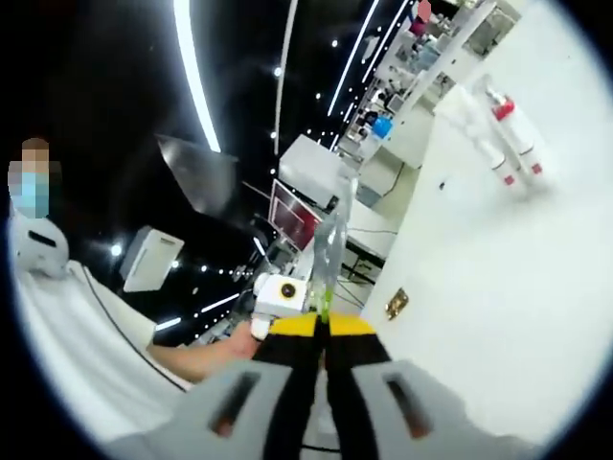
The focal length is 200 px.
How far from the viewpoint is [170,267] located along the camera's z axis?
2.37 metres

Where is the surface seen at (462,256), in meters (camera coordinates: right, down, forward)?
(0.239, 0.053, 0.273)

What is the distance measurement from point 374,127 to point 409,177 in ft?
3.50

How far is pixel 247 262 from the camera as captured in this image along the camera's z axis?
5822 mm

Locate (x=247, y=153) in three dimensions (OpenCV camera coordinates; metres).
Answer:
(-1.429, -1.409, 3.645)

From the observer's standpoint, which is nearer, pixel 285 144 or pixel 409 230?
pixel 409 230

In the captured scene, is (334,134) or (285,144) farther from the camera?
(334,134)

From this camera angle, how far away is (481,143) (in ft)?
0.59

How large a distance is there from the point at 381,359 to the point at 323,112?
591.0cm

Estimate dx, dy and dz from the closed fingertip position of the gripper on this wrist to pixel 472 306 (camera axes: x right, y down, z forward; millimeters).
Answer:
(195, 55, 68)

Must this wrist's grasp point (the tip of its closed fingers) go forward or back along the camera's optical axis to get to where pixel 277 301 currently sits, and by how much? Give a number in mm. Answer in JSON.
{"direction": "forward", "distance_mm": 122}

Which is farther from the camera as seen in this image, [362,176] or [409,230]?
[362,176]

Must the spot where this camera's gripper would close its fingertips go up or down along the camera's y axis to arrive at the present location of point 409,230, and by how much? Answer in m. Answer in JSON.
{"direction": "up", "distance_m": 0.039}

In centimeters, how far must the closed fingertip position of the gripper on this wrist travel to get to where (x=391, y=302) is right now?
33.4

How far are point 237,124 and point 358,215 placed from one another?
7.880 feet

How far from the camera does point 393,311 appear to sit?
0.37 m

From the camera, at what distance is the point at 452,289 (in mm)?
253

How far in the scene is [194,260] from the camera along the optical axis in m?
3.58

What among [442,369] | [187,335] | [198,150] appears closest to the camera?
[442,369]

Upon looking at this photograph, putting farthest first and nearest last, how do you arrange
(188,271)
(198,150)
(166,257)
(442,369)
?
1. (188,271)
2. (166,257)
3. (198,150)
4. (442,369)

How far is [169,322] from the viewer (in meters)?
3.32

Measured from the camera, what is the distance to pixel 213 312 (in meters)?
5.10

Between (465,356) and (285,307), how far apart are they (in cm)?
24.6

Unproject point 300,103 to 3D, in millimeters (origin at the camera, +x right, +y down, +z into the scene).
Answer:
(-444, -2796, 4044)

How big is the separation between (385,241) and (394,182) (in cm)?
209.1

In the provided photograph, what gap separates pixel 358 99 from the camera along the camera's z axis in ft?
16.90

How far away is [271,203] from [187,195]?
47.6cm
